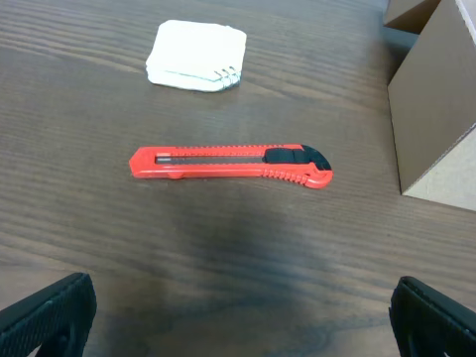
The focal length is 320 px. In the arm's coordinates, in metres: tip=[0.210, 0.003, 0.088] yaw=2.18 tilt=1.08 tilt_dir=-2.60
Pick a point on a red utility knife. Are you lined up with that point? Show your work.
Red utility knife: pixel (293, 163)
Spot straight below the gripper: (215, 344)
Error right in the image ≈ 0.049 m
Error up in the image ≈ 0.122 m
Image right, in the arm's axes = (cos(yaw), sin(yaw)) = (cos(2.18), sin(2.18)) = (-0.572, 0.820)
Image up, in the arm's axes = (-sin(yaw), cos(yaw)) = (-0.820, -0.572)
Move = error right × image right + error up × image up = 0.049 × (-0.572, 0.820) + 0.122 × (-0.820, -0.572) = (-0.128, -0.030) m
Target = tip + move = (0.210, 0.003) + (-0.128, -0.030) = (0.082, -0.027) m
Length of the move = √((-0.128)² + (-0.030)²) = 0.131 m
Lined up (within 0.02 m)? 0.131 ≥ 0.02, so no
